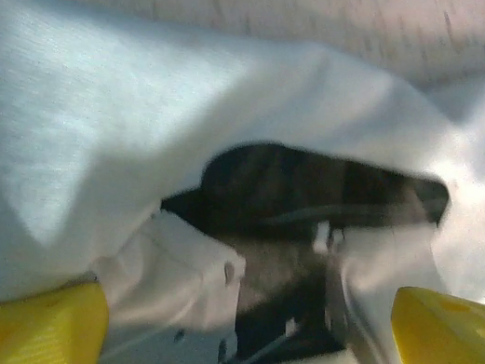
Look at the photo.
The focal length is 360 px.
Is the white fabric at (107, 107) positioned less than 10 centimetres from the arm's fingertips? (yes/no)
yes
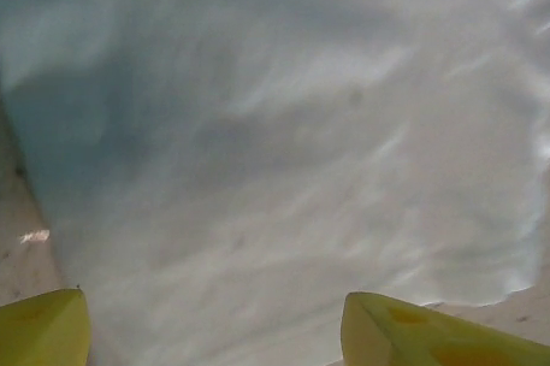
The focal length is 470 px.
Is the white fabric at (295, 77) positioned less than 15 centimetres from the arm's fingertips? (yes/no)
yes
